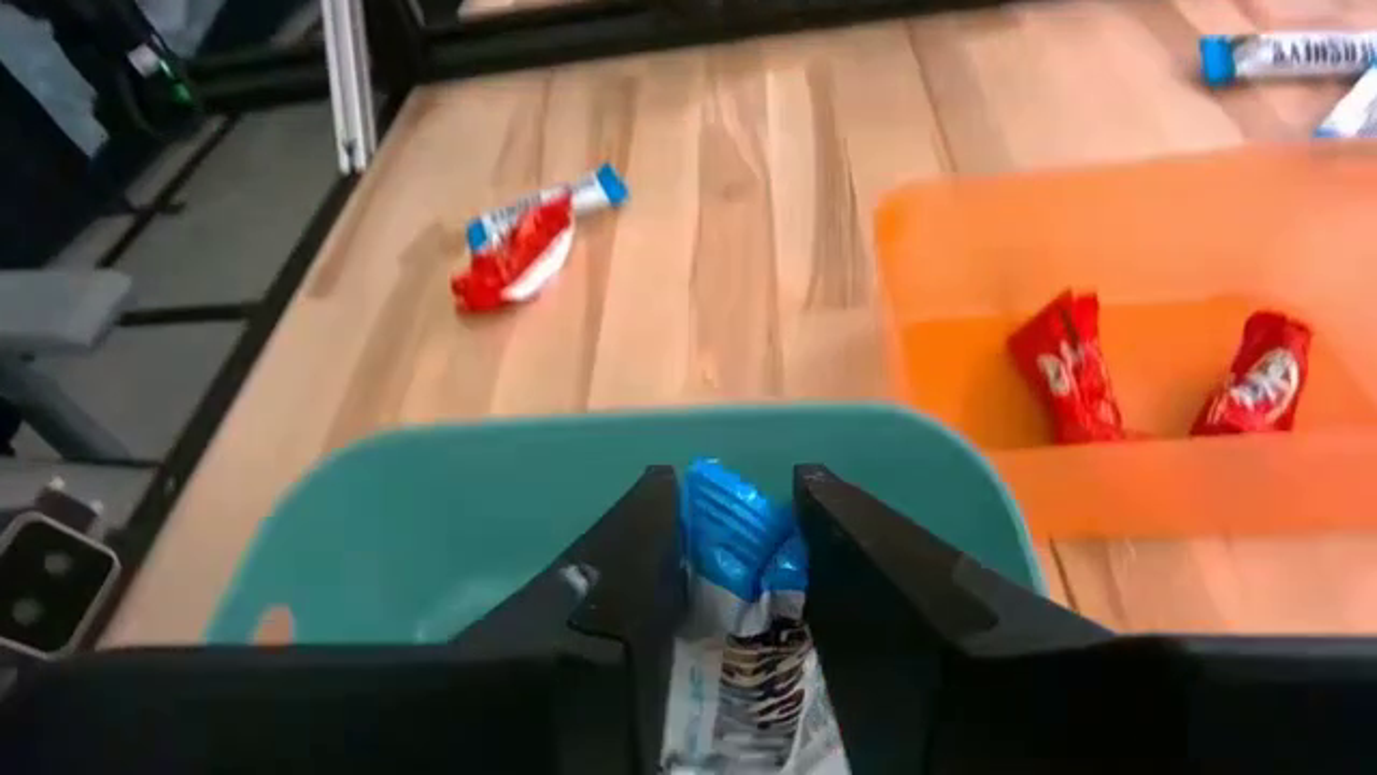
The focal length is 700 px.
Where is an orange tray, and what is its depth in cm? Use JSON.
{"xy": [1208, 237], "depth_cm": 27.6}
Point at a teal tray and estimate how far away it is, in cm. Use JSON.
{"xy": [437, 509], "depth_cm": 22.9}
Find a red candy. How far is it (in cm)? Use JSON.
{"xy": [1251, 407], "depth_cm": 23.0}
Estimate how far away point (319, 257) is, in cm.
41.8
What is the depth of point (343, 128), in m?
0.481
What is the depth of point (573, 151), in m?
0.447
